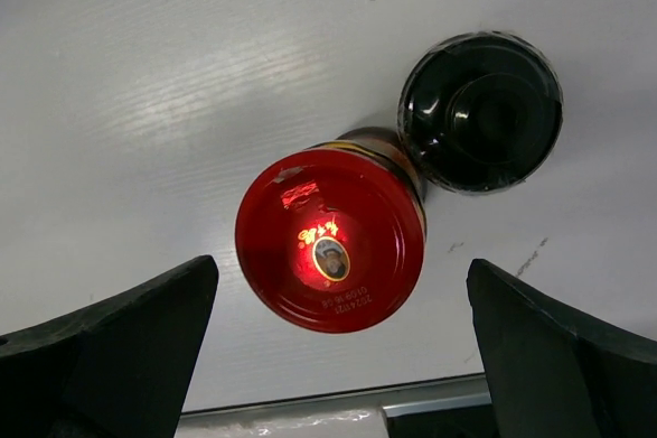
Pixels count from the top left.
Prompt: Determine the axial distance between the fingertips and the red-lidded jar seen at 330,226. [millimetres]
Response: That'd be 7 millimetres.

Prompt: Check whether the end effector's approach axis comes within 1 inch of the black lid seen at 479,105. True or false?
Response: false

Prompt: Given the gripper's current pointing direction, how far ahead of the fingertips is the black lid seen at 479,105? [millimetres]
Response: Around 40 millimetres forward.

